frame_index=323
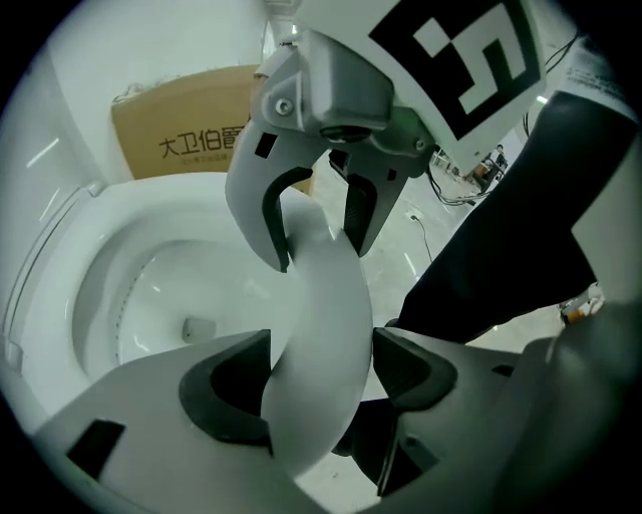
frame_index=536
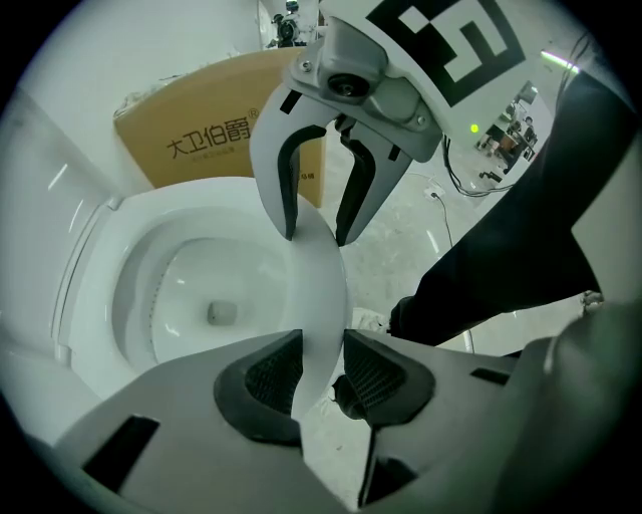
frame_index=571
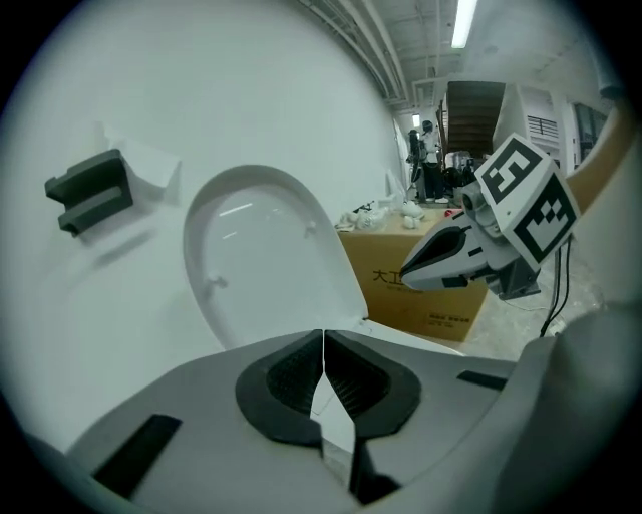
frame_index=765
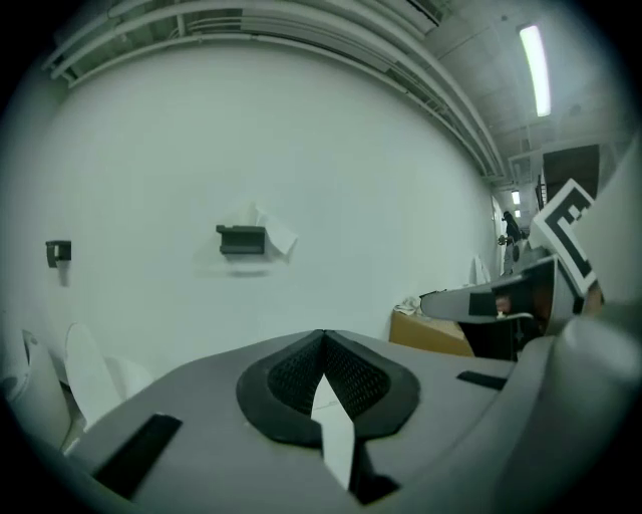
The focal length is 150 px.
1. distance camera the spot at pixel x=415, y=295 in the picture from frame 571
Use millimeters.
about 705 millimetres
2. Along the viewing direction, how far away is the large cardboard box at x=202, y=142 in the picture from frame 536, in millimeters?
about 370 millimetres
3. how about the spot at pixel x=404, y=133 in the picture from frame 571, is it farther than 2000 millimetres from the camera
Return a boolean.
true
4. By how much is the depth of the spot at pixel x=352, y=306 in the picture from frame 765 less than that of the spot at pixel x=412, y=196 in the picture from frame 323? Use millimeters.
510 millimetres
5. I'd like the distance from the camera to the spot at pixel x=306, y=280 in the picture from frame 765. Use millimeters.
about 664 millimetres
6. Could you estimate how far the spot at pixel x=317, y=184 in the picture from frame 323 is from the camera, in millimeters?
about 1070 millimetres
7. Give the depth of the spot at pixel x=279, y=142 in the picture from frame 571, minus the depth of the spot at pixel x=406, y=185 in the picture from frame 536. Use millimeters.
-425 millimetres
